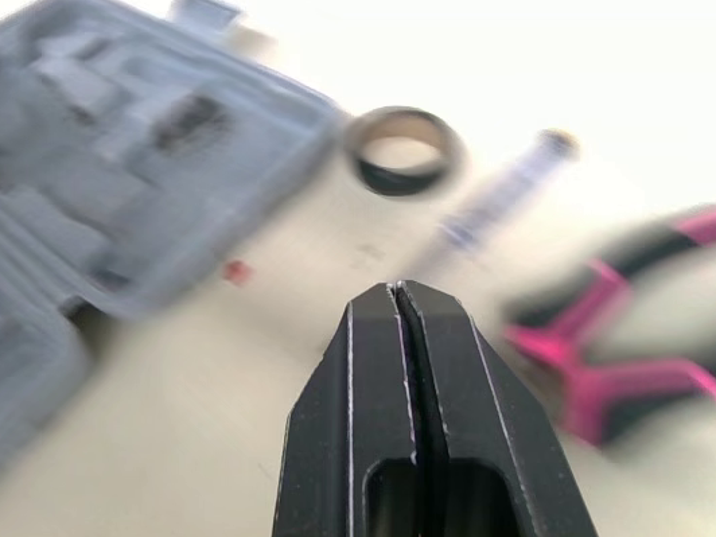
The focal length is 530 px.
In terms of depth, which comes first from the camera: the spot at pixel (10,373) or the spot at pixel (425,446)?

The spot at pixel (425,446) sits closer.

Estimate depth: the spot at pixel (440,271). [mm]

Its depth is about 196 mm.

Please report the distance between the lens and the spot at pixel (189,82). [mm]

259 mm.

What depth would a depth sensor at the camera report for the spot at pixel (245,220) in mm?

Its depth is about 202 mm.

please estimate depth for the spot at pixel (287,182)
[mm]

It's 213 mm away.

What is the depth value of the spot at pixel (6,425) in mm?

The spot at pixel (6,425) sits about 163 mm away.

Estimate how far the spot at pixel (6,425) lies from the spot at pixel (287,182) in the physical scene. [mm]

About 128 mm.

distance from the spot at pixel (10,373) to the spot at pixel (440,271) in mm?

Roughly 153 mm.

